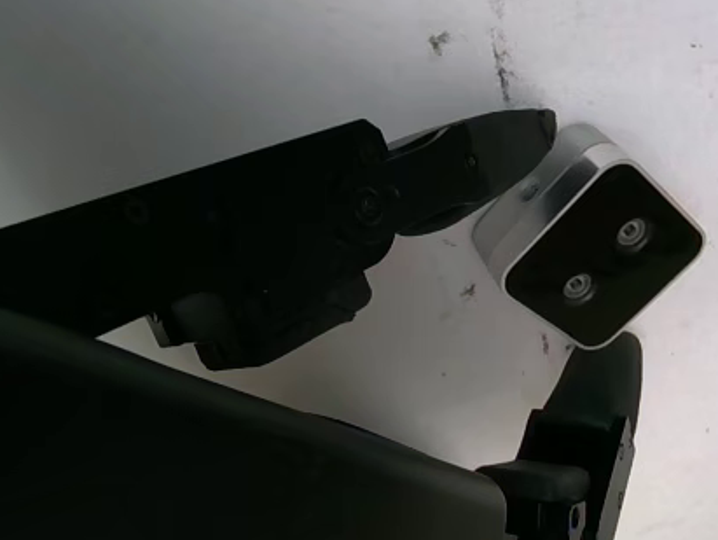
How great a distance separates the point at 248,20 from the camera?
13.7 cm

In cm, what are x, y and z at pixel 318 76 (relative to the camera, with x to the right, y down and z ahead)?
(-0.8, -3.9, 14.2)

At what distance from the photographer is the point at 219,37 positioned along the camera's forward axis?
0.138 m

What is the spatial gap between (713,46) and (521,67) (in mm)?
43

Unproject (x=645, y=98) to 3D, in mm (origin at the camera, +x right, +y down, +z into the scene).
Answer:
(63, -38, 147)

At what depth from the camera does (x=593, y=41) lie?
0.141 metres

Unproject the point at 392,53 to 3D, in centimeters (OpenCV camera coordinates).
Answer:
(0.7, -4.3, 14.1)

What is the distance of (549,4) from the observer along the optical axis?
0.451 feet

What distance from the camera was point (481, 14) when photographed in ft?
0.453

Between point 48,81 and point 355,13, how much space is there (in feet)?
0.195

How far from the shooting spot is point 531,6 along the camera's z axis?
0.138 metres

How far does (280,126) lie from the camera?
14.5 centimetres

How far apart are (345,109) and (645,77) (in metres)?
0.065

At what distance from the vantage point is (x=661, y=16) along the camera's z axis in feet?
0.458

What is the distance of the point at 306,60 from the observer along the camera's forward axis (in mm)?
141

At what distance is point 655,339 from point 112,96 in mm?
142
